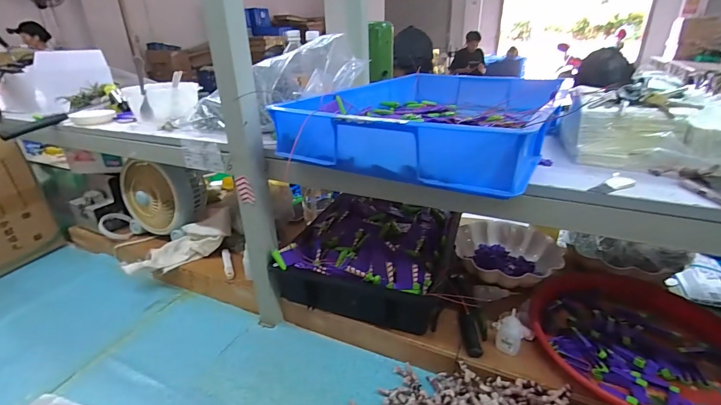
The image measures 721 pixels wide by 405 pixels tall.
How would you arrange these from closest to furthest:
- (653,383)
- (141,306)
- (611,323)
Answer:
(653,383) → (611,323) → (141,306)

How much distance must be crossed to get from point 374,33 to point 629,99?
0.754m

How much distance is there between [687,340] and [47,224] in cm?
145.6

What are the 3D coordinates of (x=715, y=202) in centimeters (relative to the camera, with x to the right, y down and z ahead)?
(37.3, 0.0, 38.0)

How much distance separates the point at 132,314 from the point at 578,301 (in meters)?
0.909

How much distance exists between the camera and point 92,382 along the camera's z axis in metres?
0.616

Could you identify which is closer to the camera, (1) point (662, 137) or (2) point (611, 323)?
(1) point (662, 137)

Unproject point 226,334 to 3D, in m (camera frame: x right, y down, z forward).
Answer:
(-0.263, 0.260, 0.708)

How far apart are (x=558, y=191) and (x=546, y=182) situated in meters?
0.018

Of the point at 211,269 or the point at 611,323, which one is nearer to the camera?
the point at 611,323

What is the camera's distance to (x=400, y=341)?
0.619 meters

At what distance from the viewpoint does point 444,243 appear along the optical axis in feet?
2.308

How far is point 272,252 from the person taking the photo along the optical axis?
0.649 m

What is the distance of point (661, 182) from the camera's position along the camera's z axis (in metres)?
0.434

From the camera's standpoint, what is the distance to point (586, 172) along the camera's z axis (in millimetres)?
474

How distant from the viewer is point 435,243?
0.690 m

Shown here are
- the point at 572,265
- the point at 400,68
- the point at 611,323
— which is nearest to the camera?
the point at 611,323

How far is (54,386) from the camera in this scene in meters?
0.618

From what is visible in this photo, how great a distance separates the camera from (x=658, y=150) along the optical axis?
0.438 metres

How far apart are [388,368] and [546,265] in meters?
0.390

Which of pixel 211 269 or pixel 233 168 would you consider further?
pixel 211 269

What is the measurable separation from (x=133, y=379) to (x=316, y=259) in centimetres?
37.0

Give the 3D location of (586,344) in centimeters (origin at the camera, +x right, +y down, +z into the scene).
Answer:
(35.4, 22.2, 56.5)
